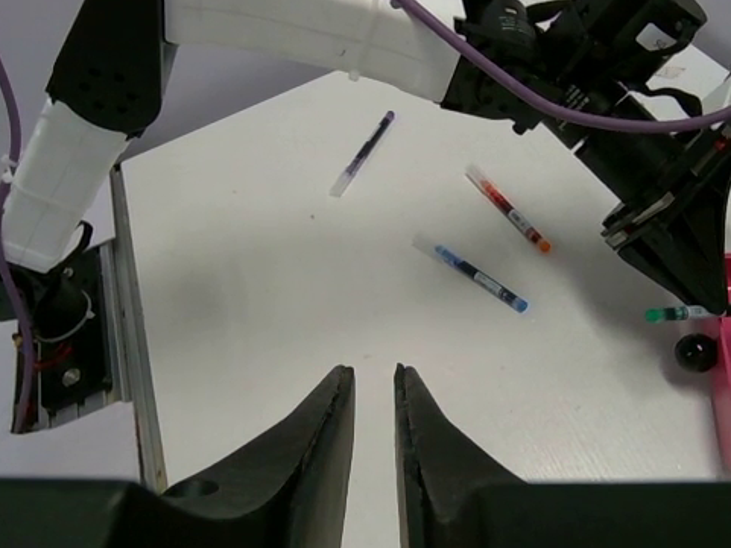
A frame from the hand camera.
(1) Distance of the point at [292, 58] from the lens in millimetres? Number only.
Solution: 396
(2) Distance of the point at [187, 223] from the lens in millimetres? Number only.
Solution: 721
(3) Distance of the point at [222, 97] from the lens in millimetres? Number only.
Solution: 861
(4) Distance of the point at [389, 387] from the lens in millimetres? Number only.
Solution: 518
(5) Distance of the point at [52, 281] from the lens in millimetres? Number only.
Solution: 570
